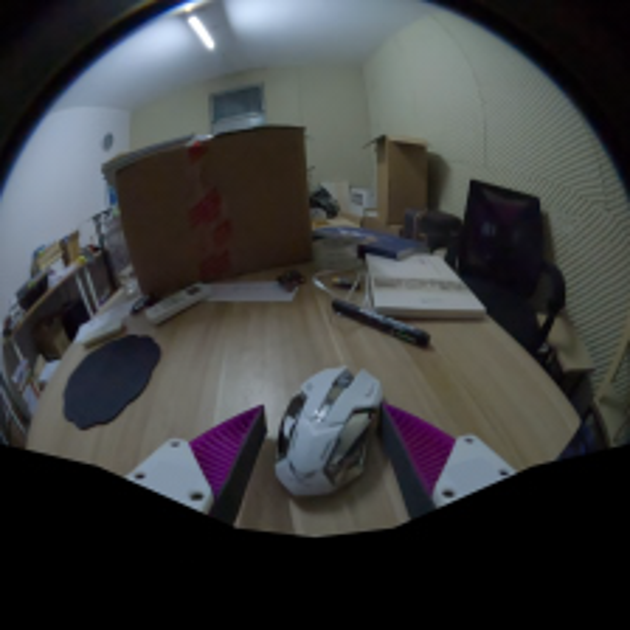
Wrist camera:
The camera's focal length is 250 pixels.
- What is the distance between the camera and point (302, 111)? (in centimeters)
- Approx. 269.5 centimeters
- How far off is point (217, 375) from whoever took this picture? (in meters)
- Approx. 0.259 meters
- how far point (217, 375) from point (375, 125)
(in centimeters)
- Approx. 383.6 centimeters
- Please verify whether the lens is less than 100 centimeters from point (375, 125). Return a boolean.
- False
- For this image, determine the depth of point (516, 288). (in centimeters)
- Approx. 92.7 centimeters
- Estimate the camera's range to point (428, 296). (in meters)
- Approx. 0.340 meters
